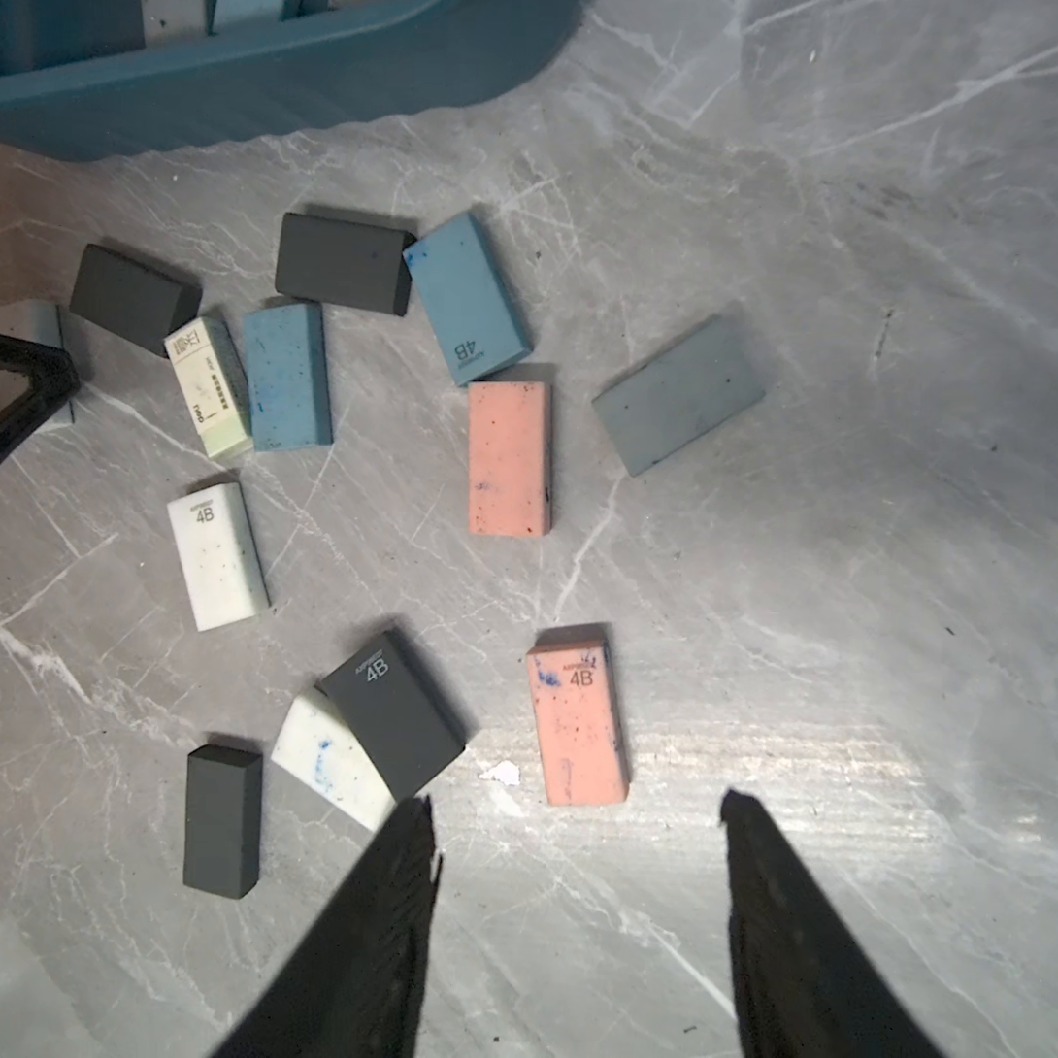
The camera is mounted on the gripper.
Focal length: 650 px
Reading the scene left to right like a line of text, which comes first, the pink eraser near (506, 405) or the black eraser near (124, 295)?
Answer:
the black eraser
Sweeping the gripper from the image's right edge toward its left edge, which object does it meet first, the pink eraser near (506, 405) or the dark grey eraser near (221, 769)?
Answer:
the pink eraser
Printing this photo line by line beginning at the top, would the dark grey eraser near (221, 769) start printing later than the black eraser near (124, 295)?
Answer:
yes
